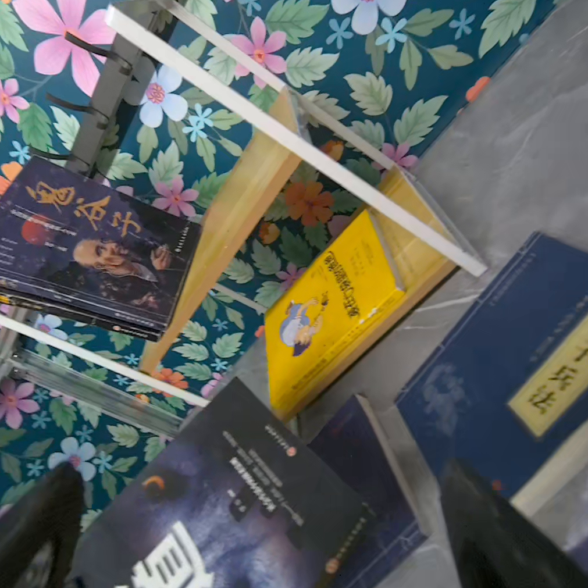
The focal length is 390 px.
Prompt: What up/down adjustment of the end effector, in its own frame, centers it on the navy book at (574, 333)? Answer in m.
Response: down: 0.068

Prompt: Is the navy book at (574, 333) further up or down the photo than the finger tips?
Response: up

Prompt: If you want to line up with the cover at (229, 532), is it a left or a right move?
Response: left

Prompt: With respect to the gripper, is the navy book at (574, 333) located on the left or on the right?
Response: right

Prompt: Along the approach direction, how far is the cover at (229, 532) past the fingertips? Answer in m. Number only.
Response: 0.101

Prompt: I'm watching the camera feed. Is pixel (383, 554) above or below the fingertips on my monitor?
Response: below

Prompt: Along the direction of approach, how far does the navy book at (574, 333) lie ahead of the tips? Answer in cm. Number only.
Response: 13.9

